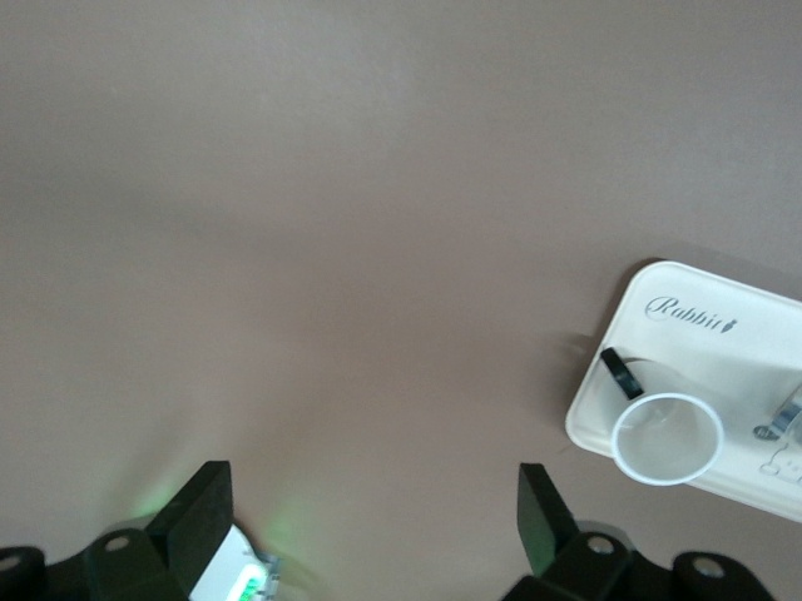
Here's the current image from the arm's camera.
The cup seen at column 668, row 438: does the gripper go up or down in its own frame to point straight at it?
down
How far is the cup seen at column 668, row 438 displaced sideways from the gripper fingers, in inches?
right 11in
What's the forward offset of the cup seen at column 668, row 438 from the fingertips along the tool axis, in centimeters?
~33cm
